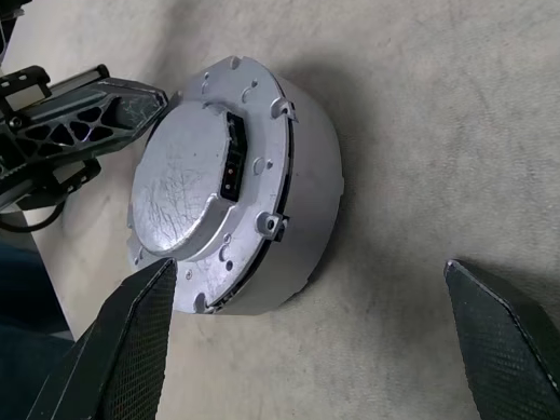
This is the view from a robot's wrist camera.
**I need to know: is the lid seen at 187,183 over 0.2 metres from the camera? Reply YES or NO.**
NO

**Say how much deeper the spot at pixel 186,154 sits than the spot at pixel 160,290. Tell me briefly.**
The gap is 0.041 metres.

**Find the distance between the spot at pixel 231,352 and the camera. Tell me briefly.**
Somewhere near 0.153 metres.

